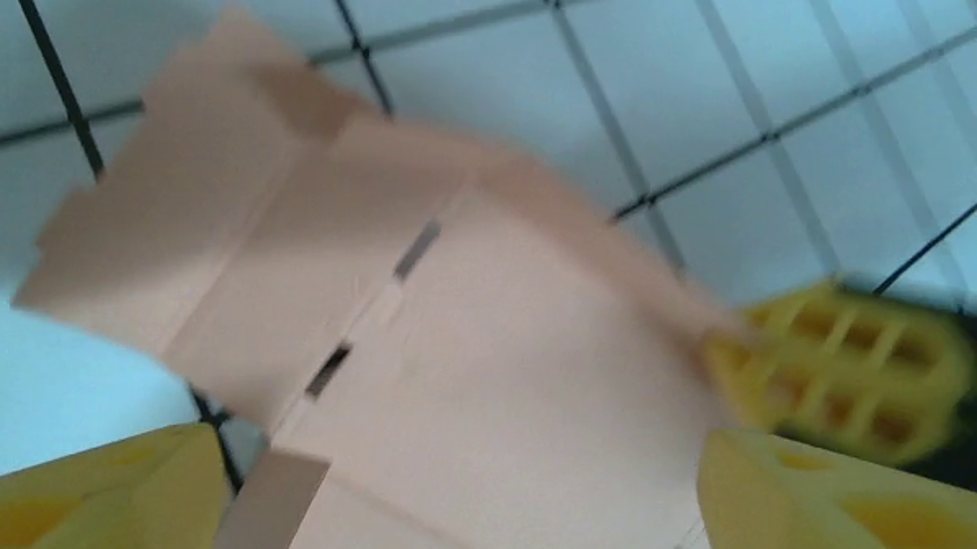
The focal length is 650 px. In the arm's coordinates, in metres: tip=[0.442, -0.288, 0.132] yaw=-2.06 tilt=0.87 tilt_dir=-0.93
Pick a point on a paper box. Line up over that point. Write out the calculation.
Paper box: pixel (489, 448)
Spot straight below the gripper: (281, 438)
Offset right in the image ≈ 0.070 m
Offset up in the image ≈ -0.004 m
Image right, in the arm's axes = (cos(yaw), sin(yaw)) = (cos(-2.06), sin(-2.06)) = (-0.470, -0.883)
Image up, in the arm's axes = (-sin(yaw), cos(yaw)) = (0.883, -0.470)
Move = offset right × image right + offset up × image up = 0.070 × (-0.470, -0.883) + (-0.004) × (0.883, -0.470) = (-0.036, -0.060) m
New position = tip + move = (0.442, -0.288) + (-0.036, -0.060) = (0.406, -0.348) m
Distance to move = √((-0.036)² + (-0.060)²) = 0.070 m
Already lined up (within 0.02 m)? 0.070 ≥ 0.02, so no
